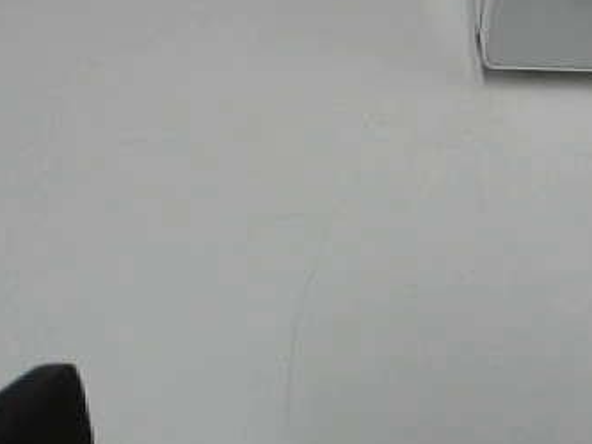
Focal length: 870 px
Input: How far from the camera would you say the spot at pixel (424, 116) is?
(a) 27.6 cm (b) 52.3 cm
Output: b
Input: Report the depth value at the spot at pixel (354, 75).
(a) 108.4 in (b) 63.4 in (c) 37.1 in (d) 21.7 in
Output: d
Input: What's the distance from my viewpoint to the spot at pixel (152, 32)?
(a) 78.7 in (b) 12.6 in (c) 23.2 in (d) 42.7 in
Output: c
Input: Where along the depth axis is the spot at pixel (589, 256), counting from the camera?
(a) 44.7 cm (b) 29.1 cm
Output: a
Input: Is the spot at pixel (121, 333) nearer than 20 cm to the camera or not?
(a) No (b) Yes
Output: a
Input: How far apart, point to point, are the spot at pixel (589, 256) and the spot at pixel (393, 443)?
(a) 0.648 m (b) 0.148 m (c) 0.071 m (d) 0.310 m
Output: b
